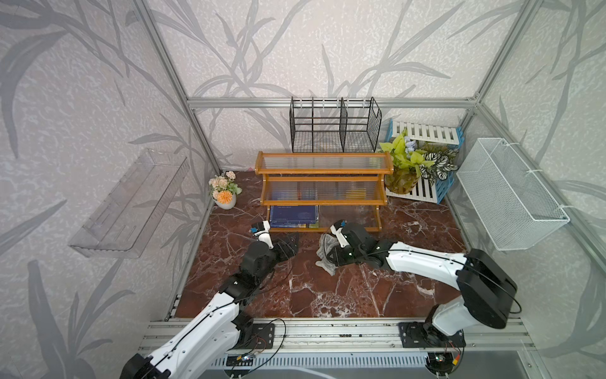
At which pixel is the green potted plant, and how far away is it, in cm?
(406, 163), 92.5 cm
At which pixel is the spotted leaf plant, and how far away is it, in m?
(443, 164), 0.900 m
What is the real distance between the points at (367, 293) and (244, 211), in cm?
63.4
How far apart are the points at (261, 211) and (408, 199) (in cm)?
69.9
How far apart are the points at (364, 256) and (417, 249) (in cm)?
14.7
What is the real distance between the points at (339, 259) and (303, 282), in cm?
21.2
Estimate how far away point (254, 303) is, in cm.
82.1
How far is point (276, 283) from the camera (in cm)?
86.6
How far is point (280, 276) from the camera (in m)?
0.879
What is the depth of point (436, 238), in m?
0.984
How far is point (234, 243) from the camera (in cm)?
96.8
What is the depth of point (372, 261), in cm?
62.6
